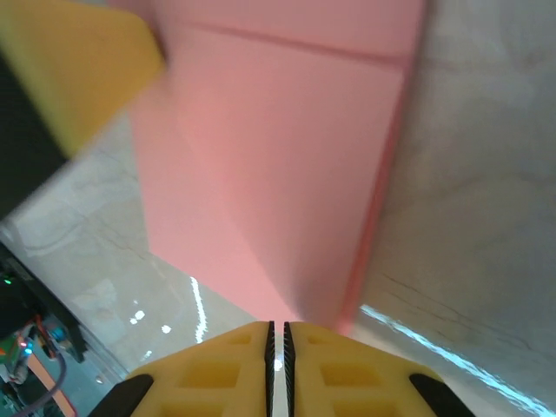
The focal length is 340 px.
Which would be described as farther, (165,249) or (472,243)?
(165,249)

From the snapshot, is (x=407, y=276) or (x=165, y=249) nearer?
(x=407, y=276)

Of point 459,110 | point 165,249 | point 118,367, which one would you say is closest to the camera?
point 459,110

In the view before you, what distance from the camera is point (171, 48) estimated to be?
94 millimetres

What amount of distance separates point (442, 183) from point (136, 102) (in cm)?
9.8

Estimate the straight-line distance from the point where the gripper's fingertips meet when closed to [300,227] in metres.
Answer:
0.031

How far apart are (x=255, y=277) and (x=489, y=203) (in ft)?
0.246

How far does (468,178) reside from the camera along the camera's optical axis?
0.063 m

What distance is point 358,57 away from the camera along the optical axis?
6.5 cm

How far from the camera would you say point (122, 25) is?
3.25 inches

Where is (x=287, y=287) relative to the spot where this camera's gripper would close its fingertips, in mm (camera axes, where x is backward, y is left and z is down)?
(-16, -3, -10)

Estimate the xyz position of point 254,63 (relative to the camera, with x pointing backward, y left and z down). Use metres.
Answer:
(-0.080, 0.005, -0.034)

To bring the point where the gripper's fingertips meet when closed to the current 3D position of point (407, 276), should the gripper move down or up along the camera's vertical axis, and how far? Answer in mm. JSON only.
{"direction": "up", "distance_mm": 19}

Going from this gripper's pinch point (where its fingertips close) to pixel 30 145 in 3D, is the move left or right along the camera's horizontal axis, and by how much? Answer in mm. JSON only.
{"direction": "left", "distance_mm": 51}

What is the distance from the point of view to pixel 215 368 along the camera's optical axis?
70mm

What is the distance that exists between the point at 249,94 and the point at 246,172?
2.2 cm

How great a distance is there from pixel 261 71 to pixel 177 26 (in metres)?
0.029

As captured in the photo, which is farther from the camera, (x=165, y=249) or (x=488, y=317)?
(x=165, y=249)

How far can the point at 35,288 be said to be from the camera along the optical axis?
0.343 m

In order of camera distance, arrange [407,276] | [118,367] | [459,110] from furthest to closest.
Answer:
[118,367], [407,276], [459,110]

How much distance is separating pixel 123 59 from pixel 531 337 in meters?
0.110

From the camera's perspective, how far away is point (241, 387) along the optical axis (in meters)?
0.059

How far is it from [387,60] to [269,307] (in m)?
0.087

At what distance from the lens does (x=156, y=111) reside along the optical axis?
11.1 cm

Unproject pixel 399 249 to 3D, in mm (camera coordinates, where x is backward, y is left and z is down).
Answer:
(-78, -29, 9)

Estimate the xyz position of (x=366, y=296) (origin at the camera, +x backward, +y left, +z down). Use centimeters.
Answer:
(-9.0, -2.4, 2.3)

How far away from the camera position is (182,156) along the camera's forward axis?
0.370ft
